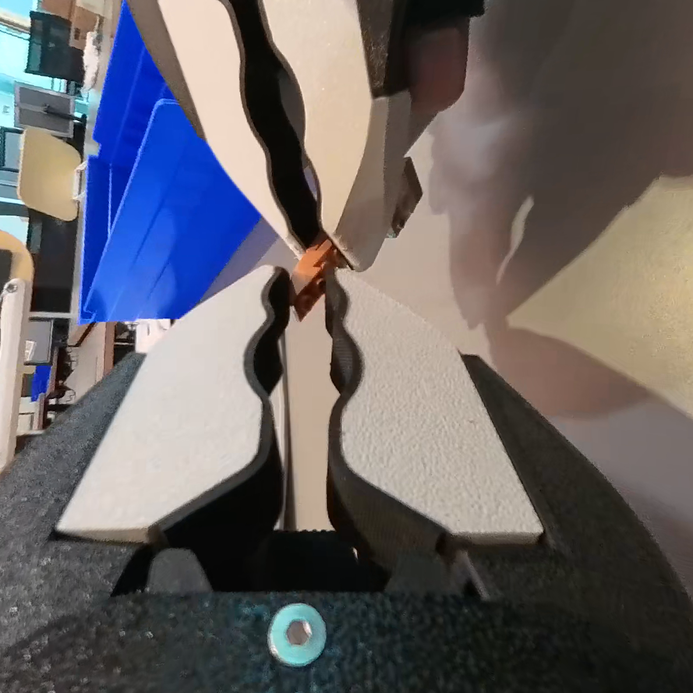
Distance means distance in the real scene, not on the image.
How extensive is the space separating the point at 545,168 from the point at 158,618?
0.175 m

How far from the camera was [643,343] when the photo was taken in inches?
5.65

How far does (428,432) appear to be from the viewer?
0.080 metres

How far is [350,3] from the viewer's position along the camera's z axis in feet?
0.326

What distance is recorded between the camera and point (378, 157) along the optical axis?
12.0 cm

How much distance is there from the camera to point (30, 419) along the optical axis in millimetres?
4452

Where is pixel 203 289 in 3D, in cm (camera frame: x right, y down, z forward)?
(-13.9, -5.6, 43.4)

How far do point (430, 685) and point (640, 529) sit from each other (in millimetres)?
38

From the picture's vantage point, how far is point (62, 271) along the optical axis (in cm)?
229.7

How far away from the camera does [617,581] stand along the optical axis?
0.063m

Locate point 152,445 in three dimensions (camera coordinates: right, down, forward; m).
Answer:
(-0.031, 0.015, 0.073)

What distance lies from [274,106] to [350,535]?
0.120 metres

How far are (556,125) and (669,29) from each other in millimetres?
37

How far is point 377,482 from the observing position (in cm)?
7.1

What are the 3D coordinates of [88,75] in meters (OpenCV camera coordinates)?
(-1.334, -1.397, 2.206)

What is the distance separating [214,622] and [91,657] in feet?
0.040

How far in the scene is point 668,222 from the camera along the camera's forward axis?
140 mm
